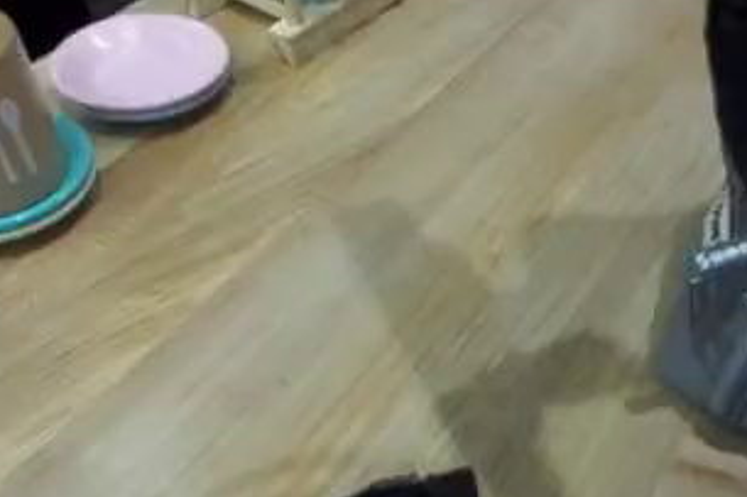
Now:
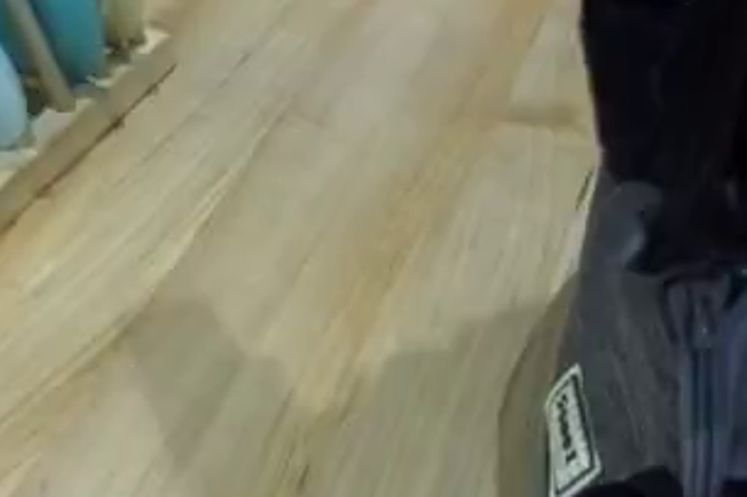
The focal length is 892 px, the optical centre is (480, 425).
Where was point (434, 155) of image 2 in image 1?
[648, 58]
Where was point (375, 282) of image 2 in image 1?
[581, 140]
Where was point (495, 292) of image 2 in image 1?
[678, 162]
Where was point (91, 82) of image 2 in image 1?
out of view
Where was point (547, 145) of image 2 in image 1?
hidden
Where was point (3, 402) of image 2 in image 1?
[286, 172]
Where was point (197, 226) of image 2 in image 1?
[447, 80]
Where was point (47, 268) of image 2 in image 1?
[331, 91]
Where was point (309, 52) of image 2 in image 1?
out of view
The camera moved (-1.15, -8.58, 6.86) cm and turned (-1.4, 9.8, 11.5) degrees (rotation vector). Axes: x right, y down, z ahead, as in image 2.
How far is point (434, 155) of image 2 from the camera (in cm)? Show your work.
Same point in image 1: (648, 58)
Lens distortion: small
With the camera's turn undone = (648, 58) rotated by (1.4, -9.8, -11.5) degrees = (417, 25)
Disparity in y = 25 - 155 = -130 px
Pixels from centre = 25 - 425 = -400 px
Depth = (focal length * move down - pixels from centre * move ahead) / disparity = (892 * (-8.58) - (-400) * 6.86) / (-130) = (-7653.36 - (-2744)) / (-130) = -4909.36 / (-130) = 37.8 cm
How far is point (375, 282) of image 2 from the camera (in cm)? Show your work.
Same point in image 1: (581, 140)
Lens distortion: small
With the camera's turn undone = (581, 140) rotated by (1.4, -9.8, -11.5) degrees = (368, 116)
Disparity in y = 116 - 282 = -166 px
Pixels from centre = 116 - 425 = -309 px
Depth = (focal length * move down - pixels from centre * move ahead) / disparity = (892 * (-8.58) - (-309) * 6.86) / (-166) = (-7653.36 - (-2119.74)) / (-166) = -5533.62 / (-166) = 33.3 cm
